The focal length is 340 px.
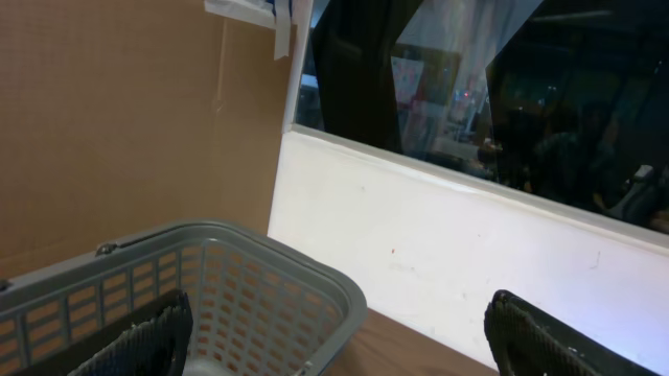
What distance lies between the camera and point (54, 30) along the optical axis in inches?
15.44

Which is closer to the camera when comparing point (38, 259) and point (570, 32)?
point (38, 259)

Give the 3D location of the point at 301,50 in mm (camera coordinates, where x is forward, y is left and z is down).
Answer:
(806, 85, -328)

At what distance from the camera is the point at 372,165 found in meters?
0.784

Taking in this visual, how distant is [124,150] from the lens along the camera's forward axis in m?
0.511

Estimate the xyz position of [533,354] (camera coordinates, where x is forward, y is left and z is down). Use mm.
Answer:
(75, -44, 37)

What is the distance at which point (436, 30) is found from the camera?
2.250 ft

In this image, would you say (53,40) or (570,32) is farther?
(570,32)

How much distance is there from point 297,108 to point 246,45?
0.765 feet

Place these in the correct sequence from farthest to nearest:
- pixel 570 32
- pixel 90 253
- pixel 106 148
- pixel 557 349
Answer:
1. pixel 570 32
2. pixel 106 148
3. pixel 90 253
4. pixel 557 349

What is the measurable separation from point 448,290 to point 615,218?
1.110 ft

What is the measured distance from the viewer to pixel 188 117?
0.592 metres

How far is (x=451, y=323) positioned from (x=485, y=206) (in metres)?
0.277

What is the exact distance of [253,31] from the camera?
66.0 centimetres

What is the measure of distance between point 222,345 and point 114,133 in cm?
36.5

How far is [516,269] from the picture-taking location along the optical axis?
2.215ft

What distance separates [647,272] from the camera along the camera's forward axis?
1.906ft

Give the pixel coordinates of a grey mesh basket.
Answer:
[240,282]
